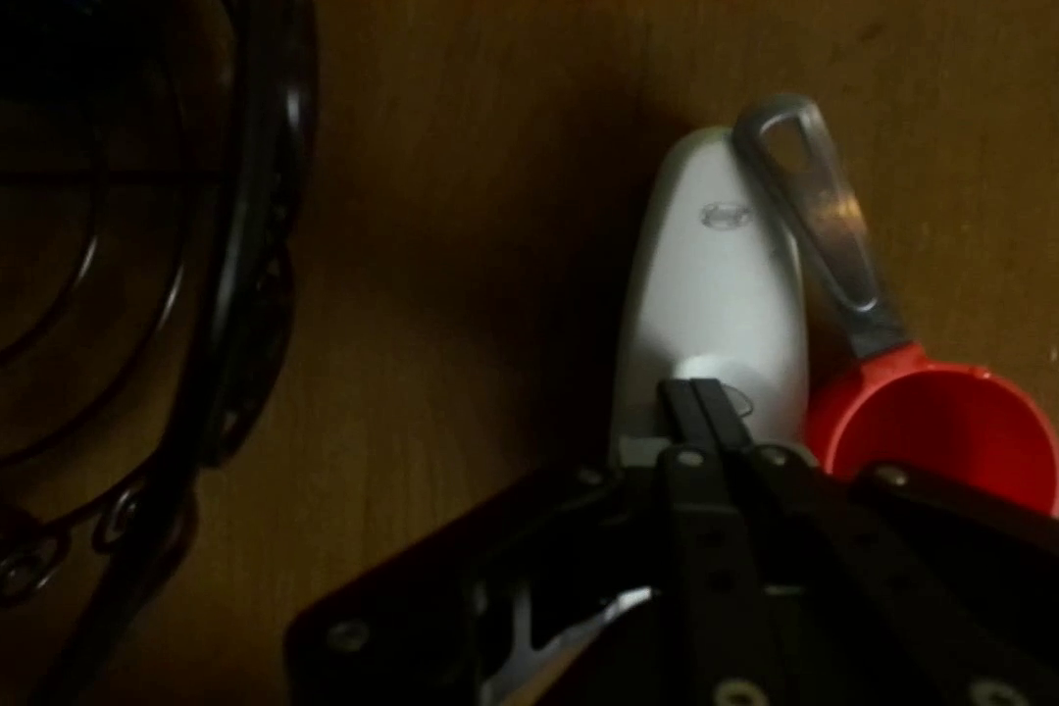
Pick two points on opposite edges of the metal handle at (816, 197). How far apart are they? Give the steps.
Physical span ≈ 6.7 cm
Opposite edges: (761, 103), (902, 344)
Span in the image = √((902 - 761)² + (344 - 103)²) = 279 px
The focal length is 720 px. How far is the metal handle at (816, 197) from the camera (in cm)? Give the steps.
Distance from the camera = focal length × physical span / span in the image = 720 × 6.7 / 279 = 17.3 cm
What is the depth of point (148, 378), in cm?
20.4
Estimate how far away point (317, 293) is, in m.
0.203
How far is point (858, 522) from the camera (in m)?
0.101
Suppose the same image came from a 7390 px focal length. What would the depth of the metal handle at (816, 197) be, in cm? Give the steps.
Distance from the camera = focal length × physical span / span in the image = 7390 × 6.7 / 279 = 177.5 cm
